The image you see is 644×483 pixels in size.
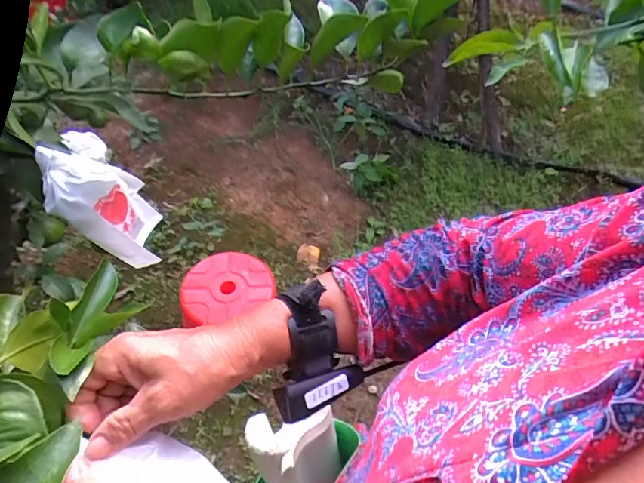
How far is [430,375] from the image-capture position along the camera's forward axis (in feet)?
0.915

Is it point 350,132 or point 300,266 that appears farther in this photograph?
point 350,132

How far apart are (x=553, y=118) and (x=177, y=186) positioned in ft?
5.007

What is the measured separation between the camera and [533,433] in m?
0.168

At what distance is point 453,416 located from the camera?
221 mm

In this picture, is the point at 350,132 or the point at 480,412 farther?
the point at 350,132

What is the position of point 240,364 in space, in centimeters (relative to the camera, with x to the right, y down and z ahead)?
(-5.8, 8.7, 31.2)

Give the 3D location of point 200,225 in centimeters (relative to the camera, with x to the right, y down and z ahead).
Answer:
(-41.2, -5.5, 149.8)

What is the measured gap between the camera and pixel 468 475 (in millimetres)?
181

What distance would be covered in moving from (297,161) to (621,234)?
1.662m

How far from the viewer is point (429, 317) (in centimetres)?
34.9

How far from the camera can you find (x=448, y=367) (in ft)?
0.894

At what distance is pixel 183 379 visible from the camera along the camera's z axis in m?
0.292

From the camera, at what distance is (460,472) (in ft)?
0.612

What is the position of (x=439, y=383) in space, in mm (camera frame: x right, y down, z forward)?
(69, 84, 260)

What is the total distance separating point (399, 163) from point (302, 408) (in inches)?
62.19

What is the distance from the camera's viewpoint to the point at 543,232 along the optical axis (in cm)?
28.6

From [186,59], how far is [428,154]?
1.556 meters

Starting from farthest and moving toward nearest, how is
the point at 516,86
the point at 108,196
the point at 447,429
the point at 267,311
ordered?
the point at 516,86 → the point at 108,196 → the point at 267,311 → the point at 447,429

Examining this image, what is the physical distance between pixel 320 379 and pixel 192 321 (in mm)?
841

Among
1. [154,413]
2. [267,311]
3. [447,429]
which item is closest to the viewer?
[447,429]

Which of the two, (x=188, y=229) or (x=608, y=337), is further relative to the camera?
(x=188, y=229)
